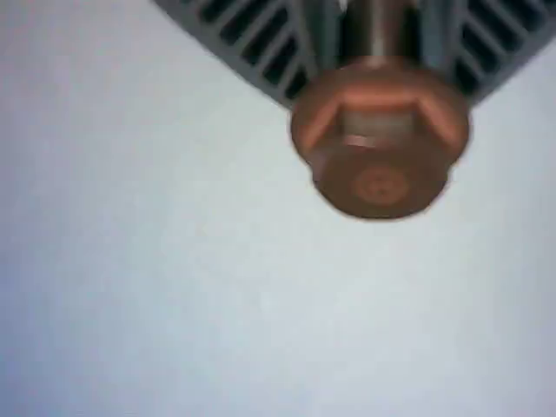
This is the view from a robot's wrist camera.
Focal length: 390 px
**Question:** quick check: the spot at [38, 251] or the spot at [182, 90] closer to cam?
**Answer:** The spot at [182, 90].

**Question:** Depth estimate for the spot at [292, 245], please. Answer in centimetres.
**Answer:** 27.4 centimetres.

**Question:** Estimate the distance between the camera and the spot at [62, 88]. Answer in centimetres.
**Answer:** 29.4 centimetres.

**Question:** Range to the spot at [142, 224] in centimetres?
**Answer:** 29.7 centimetres.

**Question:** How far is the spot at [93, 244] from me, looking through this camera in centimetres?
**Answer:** 31.0 centimetres.

